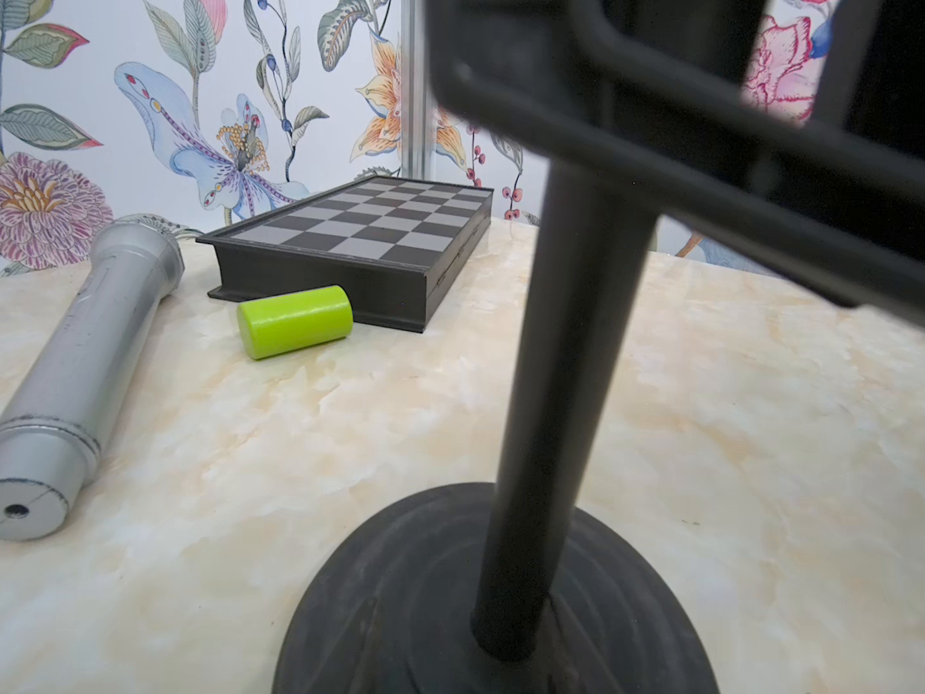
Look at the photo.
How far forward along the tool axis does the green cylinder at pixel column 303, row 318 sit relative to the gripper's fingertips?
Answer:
Estimated 165 mm.
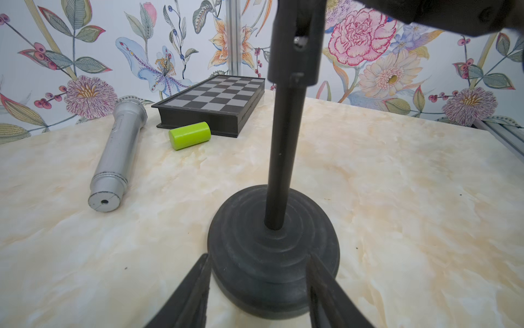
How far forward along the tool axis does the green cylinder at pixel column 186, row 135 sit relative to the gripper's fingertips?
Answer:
Estimated 198 mm.
